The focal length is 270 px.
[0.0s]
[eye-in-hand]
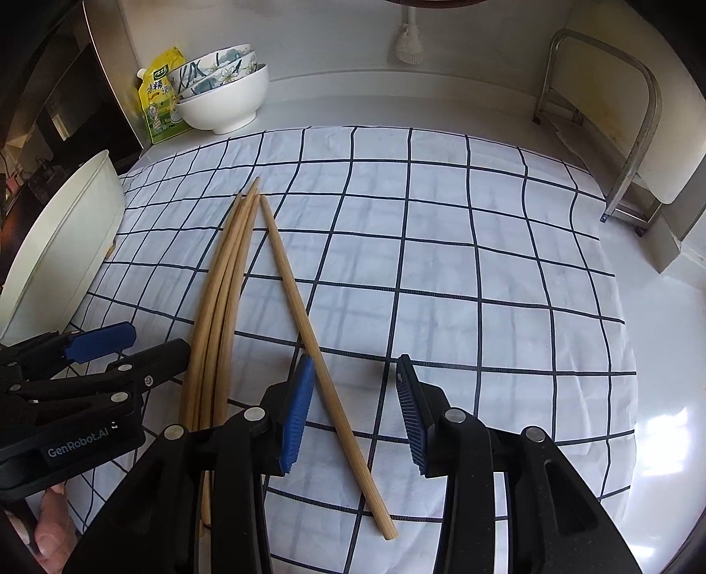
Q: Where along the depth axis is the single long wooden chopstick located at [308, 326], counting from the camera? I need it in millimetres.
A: 142mm
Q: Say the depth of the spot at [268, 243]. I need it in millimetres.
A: 177mm
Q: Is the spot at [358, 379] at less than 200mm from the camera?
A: Yep
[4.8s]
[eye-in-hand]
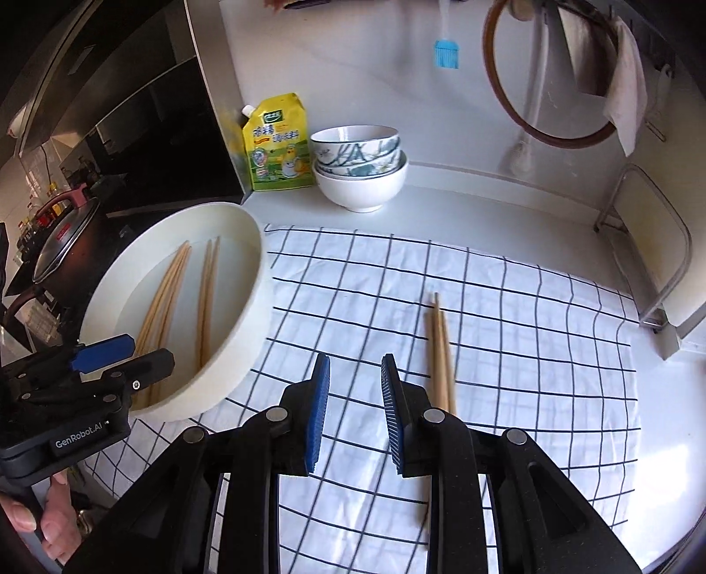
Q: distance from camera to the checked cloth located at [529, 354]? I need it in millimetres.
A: 242mm
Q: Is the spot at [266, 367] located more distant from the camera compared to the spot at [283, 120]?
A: Nope
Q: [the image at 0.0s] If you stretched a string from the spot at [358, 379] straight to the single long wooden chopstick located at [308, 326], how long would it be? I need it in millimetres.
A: 39mm
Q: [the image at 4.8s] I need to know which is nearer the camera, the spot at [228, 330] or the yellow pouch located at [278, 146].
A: The spot at [228, 330]
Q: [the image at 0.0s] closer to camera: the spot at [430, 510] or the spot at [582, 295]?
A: The spot at [430, 510]
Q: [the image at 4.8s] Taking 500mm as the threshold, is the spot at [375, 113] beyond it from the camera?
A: Nope
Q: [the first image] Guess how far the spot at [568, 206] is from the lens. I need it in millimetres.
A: 161mm
